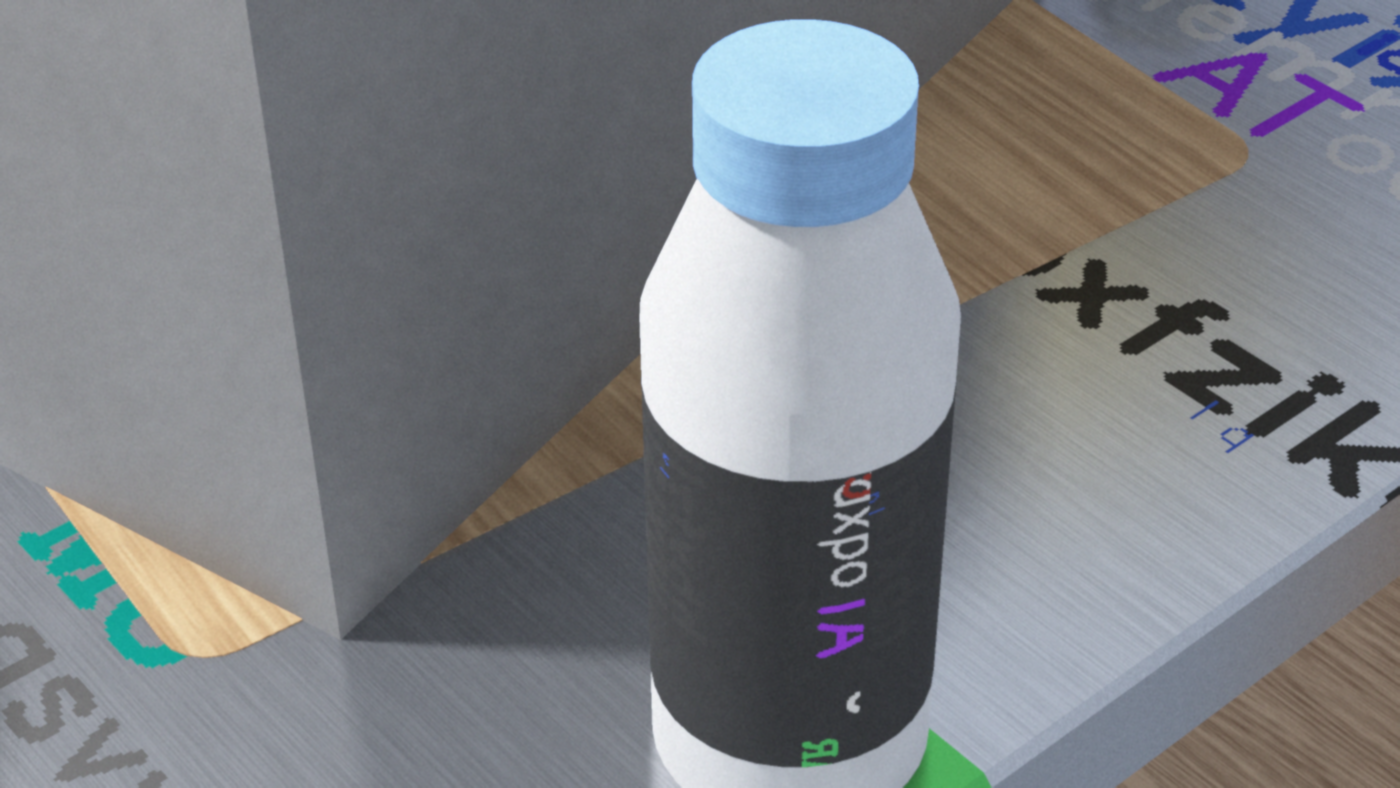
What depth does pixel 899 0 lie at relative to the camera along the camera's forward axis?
0.528 meters

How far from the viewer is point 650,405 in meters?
0.358

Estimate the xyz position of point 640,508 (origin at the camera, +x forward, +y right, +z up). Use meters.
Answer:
(0.453, -0.011, -0.021)

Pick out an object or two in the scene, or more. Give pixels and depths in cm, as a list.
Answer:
- bottle (797, 423): 34.0 cm

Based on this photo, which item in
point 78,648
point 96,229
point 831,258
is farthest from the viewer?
point 78,648

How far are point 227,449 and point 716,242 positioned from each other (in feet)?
0.381

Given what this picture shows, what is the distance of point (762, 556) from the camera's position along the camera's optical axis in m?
0.357

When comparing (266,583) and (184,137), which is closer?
(184,137)

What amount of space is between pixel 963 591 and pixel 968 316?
7.7 cm

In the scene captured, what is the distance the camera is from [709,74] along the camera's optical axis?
1.090 feet

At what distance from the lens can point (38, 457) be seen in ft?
1.487

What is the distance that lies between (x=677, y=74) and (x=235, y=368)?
106mm

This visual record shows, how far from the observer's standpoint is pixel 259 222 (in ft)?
1.223

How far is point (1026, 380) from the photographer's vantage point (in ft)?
1.571

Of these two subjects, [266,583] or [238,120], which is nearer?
[238,120]

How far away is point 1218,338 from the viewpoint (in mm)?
488

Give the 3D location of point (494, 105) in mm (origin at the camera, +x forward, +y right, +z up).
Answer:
(408, -34, 47)

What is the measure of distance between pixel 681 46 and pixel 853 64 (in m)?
0.125
